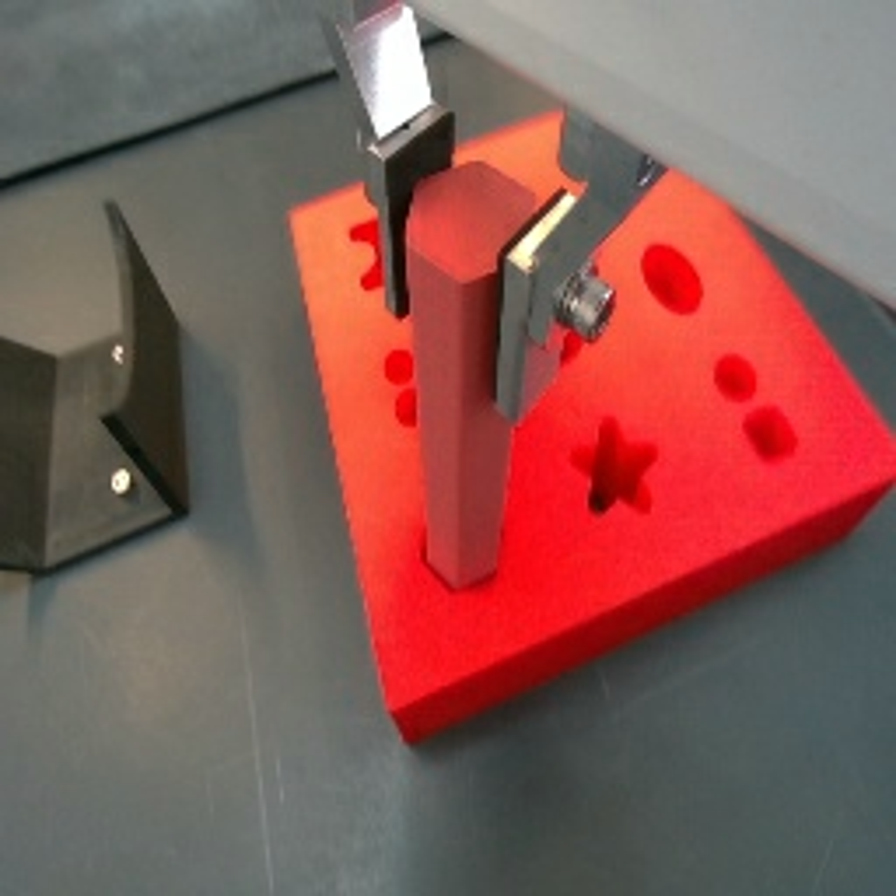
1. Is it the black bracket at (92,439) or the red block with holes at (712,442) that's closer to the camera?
red block with holes
